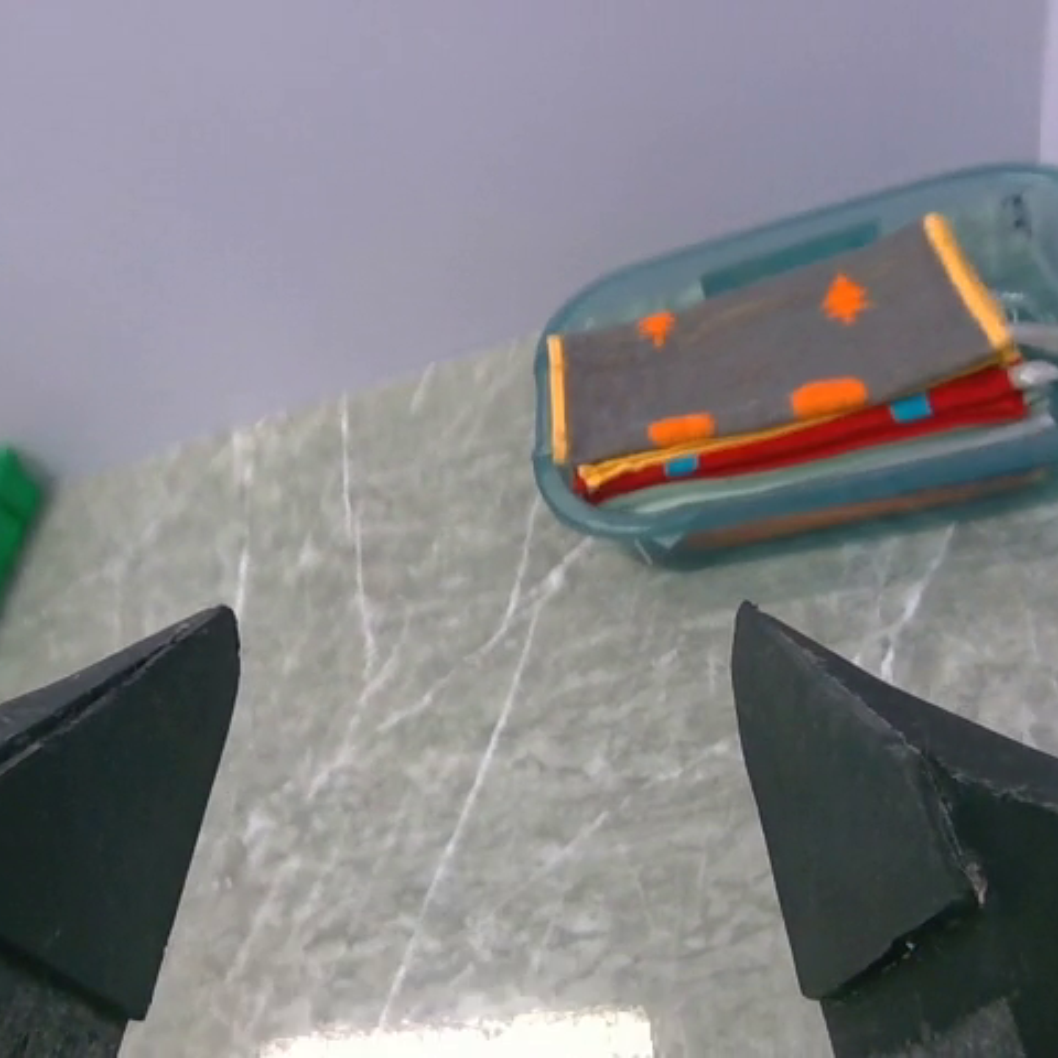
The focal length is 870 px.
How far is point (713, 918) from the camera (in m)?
0.424
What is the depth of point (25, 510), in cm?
87.7
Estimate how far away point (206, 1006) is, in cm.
49.3
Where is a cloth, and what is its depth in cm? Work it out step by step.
Position in the image: (858, 329)
Edges: (552, 422), (982, 284)
Apparent span = sqrt((982 - 552)**2 + (422 - 284)**2) = 452 px
Real span ~ 25.5 cm
Distance from the camera = focal length * real span / apparent span = 870 * 25.5 / 452 = 49.1 cm
